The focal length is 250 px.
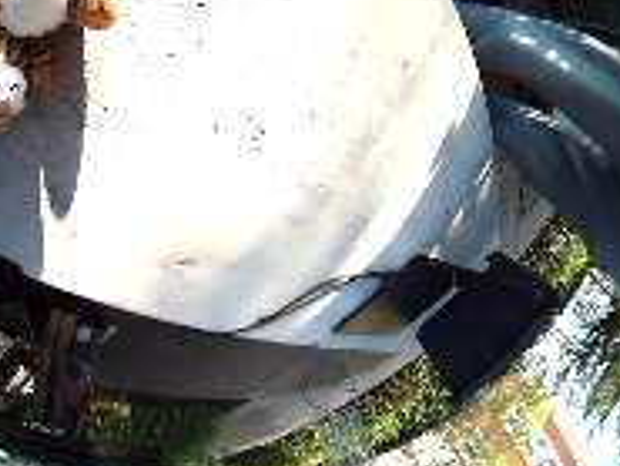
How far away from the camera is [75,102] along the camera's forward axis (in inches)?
4.92

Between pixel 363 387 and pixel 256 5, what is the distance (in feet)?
14.075

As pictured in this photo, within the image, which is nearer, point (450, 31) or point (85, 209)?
point (85, 209)

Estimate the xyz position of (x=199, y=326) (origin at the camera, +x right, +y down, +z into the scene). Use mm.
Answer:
(-168, 151, 363)

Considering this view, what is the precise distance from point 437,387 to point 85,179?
4661 mm

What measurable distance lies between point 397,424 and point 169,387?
151.07 inches

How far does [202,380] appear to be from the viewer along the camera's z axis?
4.891ft

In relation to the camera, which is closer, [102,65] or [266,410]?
[102,65]

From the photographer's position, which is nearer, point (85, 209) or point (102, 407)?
point (85, 209)

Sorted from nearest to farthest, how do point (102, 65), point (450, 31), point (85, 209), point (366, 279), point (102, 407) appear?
point (102, 65) → point (85, 209) → point (450, 31) → point (366, 279) → point (102, 407)

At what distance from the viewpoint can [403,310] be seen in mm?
634

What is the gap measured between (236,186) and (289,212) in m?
0.075

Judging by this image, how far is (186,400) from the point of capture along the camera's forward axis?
169.1 cm

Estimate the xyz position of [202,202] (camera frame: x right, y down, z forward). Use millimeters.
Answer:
(-105, -29, 234)

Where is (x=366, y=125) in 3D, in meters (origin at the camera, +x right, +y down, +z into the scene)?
(0.066, -0.116, 0.266)

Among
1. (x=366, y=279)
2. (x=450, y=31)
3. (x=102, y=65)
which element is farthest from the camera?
(x=366, y=279)

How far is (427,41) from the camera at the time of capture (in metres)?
0.237

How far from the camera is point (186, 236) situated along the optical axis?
0.249 metres

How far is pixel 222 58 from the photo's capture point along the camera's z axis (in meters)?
0.163

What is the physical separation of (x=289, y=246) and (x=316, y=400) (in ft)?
11.110

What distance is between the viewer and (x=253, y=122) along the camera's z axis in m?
0.207

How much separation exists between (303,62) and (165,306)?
33.8cm

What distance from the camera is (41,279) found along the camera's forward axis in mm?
195
